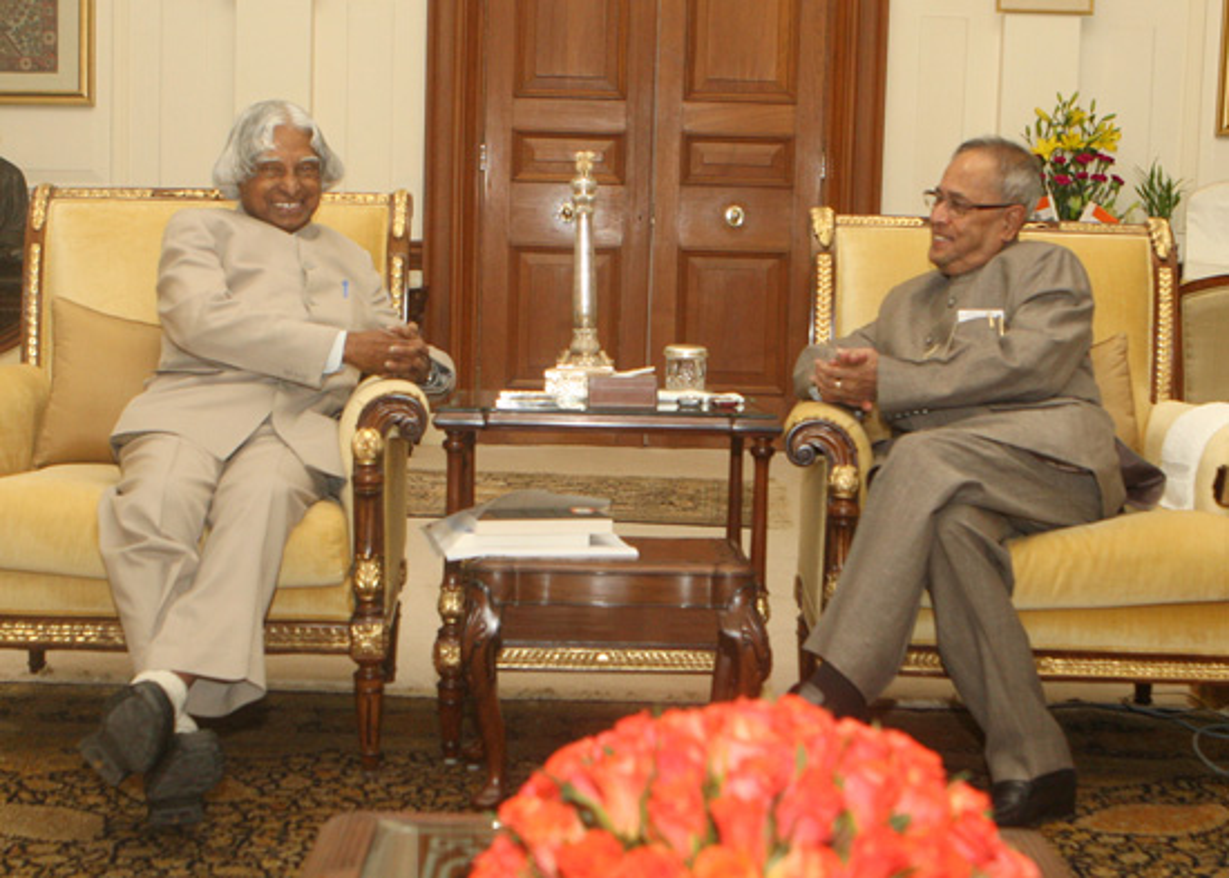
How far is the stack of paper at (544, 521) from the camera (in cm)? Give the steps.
Opposite edges: (424, 527), (613, 524)
True span ≈ 30.0 cm
Apparent span = √((613 − 424)² + (527 − 524)²) = 189 px
Focal length ≈ 1470 px
Distance = focal length × true span ÷ apparent span = 1470 × 30.0 ÷ 189 = 233.3 cm
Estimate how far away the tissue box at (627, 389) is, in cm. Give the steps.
Opposite edges: (587, 391), (657, 391)
True span ≈ 13.1 cm
Apparent span = 657 − 587 = 70 px
Distance = focal length × true span ÷ apparent span = 1470 × 13.1 ÷ 70 = 275.1 cm
